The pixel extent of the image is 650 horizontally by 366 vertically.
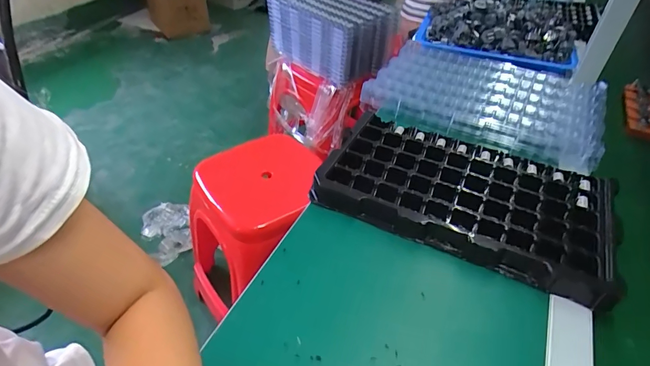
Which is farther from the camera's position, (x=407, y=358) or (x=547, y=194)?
(x=547, y=194)

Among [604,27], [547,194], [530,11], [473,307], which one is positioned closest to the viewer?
[473,307]

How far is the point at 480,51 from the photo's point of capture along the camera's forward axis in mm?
811

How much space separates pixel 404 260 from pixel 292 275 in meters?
0.13

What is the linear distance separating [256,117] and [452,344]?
1.38 m

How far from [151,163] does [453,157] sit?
1.35m

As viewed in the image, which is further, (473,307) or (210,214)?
(210,214)

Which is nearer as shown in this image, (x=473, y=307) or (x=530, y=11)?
(x=473, y=307)

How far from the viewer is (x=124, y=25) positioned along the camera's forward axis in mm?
2296

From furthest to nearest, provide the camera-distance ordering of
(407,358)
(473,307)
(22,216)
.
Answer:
(473,307) > (407,358) > (22,216)

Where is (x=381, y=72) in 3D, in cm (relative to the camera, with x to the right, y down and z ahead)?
(9.9, -19.3, 70.1)

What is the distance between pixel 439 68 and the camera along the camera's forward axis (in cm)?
71.8

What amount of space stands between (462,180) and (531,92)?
274mm

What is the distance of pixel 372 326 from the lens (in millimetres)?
397

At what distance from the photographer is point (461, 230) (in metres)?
0.46

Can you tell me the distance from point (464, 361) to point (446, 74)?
19.97 inches

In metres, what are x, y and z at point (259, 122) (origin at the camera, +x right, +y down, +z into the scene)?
(-0.266, -0.244, 1.619)

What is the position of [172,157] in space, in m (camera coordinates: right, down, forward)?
(-0.614, -0.102, 1.617)

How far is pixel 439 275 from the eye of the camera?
445 mm

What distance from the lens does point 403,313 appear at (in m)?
0.41

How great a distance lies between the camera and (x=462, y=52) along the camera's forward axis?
2.617ft

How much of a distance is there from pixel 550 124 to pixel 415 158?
0.780ft

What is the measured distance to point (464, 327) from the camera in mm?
404
